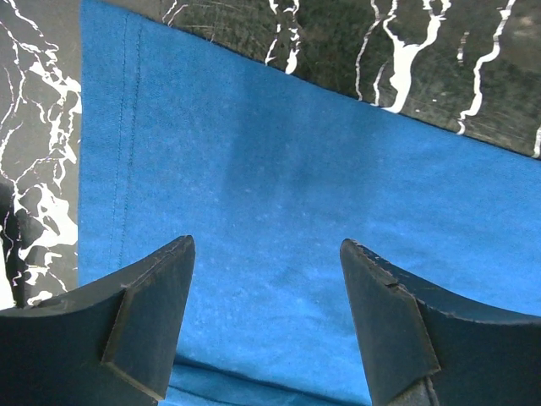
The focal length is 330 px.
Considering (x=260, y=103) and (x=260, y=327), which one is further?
(x=260, y=327)

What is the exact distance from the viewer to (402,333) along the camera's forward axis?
83 mm

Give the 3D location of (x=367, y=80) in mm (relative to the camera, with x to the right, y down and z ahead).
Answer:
(45, -59, 155)

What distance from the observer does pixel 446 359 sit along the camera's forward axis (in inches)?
2.46

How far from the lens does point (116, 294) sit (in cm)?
8.1

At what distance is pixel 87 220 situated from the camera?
19.2cm

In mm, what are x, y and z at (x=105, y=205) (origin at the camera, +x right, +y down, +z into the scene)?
(-95, 0, 187)

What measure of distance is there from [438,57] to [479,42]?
0.059 ft

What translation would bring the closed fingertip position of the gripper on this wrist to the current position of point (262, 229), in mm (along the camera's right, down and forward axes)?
(-3, -6, 38)

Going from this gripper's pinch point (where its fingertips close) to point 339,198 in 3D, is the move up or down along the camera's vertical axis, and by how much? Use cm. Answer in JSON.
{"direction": "up", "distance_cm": 2.3}

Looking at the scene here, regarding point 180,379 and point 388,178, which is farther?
point 180,379

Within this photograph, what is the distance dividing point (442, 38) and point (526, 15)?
3.4 centimetres

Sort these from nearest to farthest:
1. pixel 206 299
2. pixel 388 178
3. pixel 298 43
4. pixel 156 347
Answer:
pixel 156 347, pixel 298 43, pixel 388 178, pixel 206 299

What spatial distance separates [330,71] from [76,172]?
0.478 ft

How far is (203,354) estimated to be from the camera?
0.229m

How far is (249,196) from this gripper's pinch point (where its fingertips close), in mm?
41

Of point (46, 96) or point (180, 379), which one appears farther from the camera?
point (180, 379)

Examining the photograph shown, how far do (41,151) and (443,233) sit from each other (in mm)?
226

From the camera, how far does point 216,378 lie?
229mm

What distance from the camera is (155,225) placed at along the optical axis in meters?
0.190

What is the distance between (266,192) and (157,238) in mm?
72

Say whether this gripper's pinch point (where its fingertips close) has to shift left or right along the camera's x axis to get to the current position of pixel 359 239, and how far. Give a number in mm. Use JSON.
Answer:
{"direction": "right", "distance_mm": 52}

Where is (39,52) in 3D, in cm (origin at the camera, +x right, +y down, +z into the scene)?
(-11.2, -7.4, 15.8)

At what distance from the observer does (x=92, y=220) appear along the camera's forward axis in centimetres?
19.1

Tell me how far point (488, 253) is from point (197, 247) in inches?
6.59

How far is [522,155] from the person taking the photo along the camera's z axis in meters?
0.165

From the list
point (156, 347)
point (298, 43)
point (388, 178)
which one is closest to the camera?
point (156, 347)
